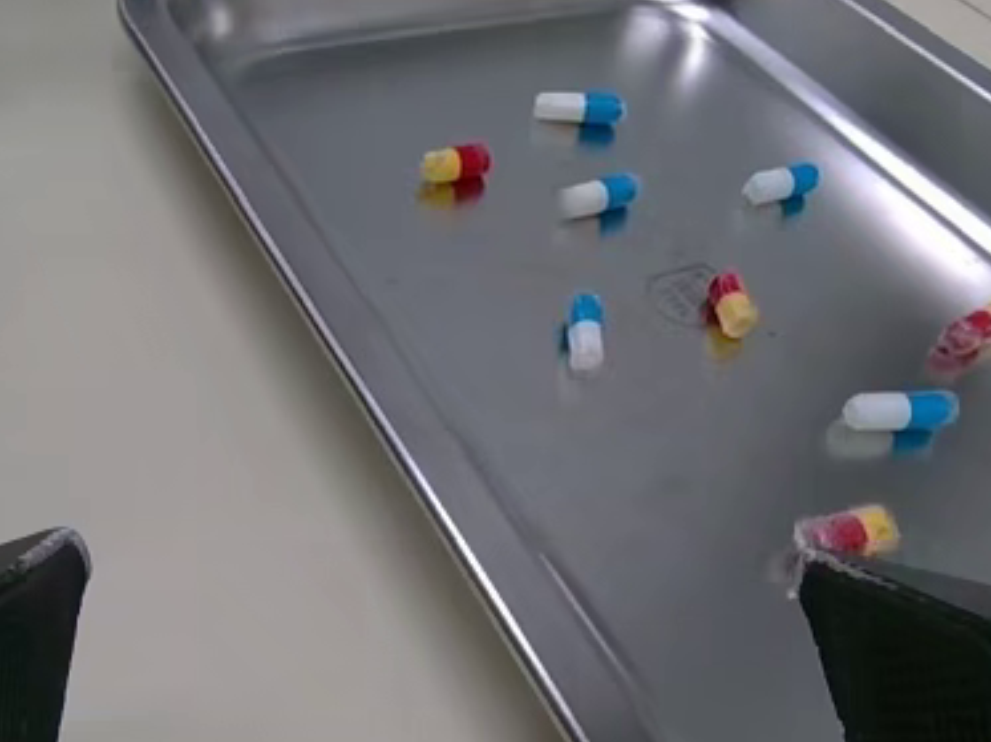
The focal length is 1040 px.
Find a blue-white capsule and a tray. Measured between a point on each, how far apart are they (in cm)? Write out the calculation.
Blue-white capsule: pixel (878, 410), depth ~ 20.9 cm
Tray: pixel (617, 509), depth ~ 19.3 cm
Gap in the image plane ~ 6.1 cm
Depth gap = 20.9 - 19.3 = 1.6 cm
Straight-line distance = sqrt(gap in the image plane**2 + depth gap**2) = sqrt(6.1**2 + 1.6**2) = 6.3 cm
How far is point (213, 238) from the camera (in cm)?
23.4
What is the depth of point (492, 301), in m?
0.227
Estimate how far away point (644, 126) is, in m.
0.280
